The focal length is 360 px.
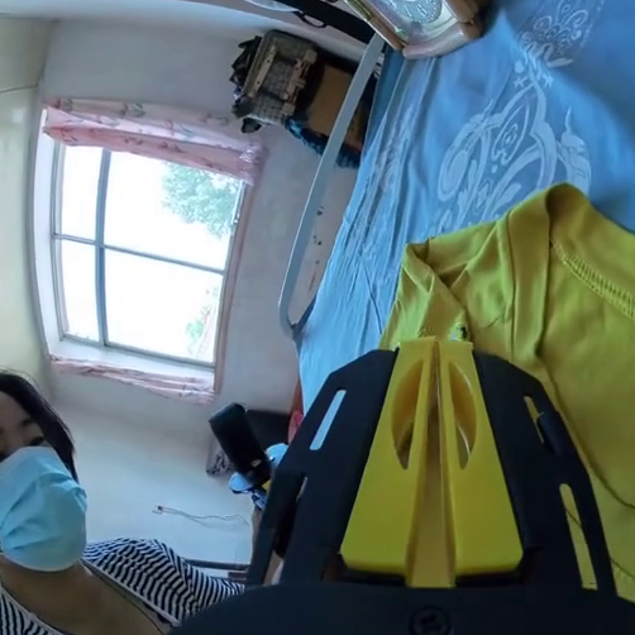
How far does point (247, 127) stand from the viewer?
3.06 meters

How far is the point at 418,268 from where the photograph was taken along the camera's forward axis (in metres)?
0.44

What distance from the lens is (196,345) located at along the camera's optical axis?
4907 mm

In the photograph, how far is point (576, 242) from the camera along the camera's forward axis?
194 millimetres

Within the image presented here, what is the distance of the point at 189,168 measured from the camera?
12.577 ft

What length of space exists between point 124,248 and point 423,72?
4532 millimetres

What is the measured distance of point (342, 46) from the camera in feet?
6.93

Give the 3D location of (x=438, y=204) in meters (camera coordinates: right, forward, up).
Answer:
(0.164, 0.474, 0.165)

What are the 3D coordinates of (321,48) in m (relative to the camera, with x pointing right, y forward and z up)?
(-0.114, 2.320, 2.009)

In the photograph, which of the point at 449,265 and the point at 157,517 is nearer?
the point at 449,265

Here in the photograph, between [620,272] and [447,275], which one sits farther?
[447,275]

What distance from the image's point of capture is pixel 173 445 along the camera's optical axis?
5.37 metres

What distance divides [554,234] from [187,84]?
13.741 ft

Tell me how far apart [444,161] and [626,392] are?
0.44m

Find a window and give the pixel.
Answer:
[137,252]

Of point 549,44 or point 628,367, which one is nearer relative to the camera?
point 628,367

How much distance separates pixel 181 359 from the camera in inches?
194.62

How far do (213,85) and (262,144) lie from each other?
2.798ft
